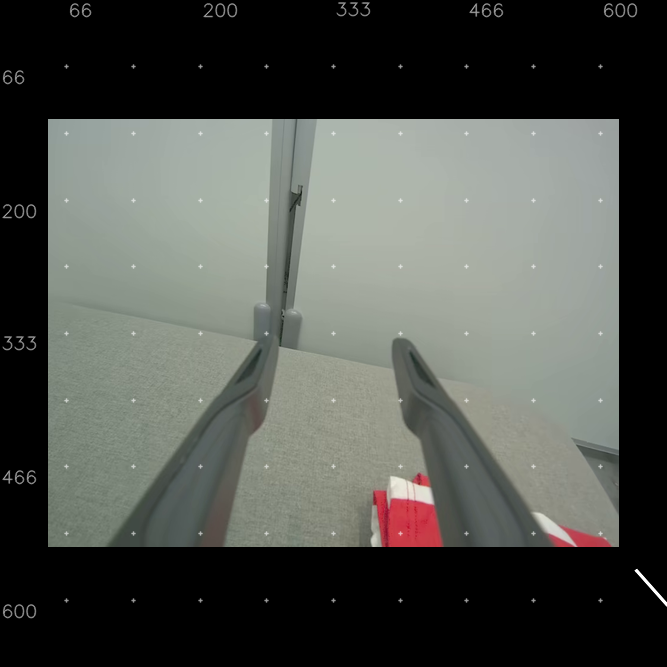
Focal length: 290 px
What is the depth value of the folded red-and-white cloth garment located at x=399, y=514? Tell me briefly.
Maybe 19.3 centimetres.
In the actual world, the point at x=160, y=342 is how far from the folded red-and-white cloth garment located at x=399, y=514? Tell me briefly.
Looks like 33.0 centimetres.
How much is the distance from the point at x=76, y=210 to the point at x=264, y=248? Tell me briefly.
Just about 40.5 centimetres.
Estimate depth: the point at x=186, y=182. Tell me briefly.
Depth: 53.5 centimetres.
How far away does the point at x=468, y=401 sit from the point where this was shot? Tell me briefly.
Its depth is about 39.1 centimetres.
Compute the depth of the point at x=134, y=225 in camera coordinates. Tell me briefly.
Somewhere near 59.7 centimetres.
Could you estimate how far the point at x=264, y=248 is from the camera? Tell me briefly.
Roughly 59.6 centimetres from the viewpoint.
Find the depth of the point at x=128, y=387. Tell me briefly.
29.4 centimetres.
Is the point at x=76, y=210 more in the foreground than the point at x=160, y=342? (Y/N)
N.
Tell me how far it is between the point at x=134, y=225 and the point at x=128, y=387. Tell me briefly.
About 46.0 centimetres, straight-line.
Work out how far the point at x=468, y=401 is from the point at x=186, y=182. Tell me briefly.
I'd say 60.5 centimetres.
